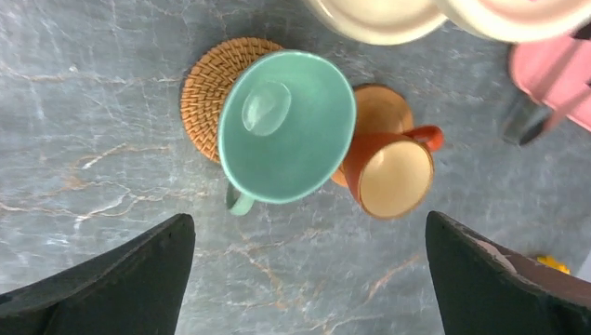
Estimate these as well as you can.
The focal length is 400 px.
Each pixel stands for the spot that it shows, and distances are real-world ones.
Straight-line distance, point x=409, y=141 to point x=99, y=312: 23.9 cm.
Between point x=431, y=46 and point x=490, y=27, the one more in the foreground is point x=490, y=27.
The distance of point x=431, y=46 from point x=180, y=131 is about 21.4 cm.
